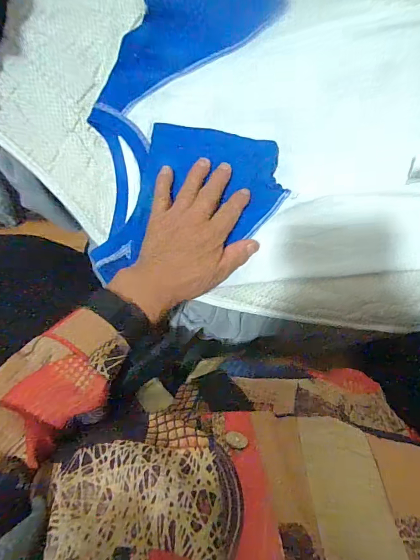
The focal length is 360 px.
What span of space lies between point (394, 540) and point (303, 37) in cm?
47.9

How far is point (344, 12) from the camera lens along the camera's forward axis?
42.0cm

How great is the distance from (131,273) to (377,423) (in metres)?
0.258

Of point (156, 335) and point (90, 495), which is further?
point (156, 335)

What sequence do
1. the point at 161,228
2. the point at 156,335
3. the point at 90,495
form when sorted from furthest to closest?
the point at 161,228
the point at 156,335
the point at 90,495

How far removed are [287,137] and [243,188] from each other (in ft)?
0.288

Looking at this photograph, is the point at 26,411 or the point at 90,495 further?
the point at 26,411

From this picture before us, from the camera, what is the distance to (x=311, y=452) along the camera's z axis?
0.691 ft

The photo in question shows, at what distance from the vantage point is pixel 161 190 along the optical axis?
383mm

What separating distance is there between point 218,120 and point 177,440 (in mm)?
339

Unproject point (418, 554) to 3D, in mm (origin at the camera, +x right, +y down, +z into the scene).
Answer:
(105, 139, 162)

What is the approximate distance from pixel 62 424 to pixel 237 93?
0.378 m

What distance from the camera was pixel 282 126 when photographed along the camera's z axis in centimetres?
41.8

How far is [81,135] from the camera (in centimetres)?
44.5

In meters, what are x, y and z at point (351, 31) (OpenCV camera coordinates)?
(0.163, -0.281, 0.416)

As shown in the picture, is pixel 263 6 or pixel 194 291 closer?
pixel 194 291

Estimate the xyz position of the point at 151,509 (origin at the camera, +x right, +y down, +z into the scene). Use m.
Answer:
(-0.030, 0.122, 0.185)

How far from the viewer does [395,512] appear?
0.180 meters

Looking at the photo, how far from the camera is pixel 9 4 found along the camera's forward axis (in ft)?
1.479

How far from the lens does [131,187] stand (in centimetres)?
40.4

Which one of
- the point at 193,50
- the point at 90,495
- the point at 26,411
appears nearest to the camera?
the point at 90,495

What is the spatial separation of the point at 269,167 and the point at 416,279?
0.209 metres

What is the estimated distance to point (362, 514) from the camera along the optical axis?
17.9 centimetres
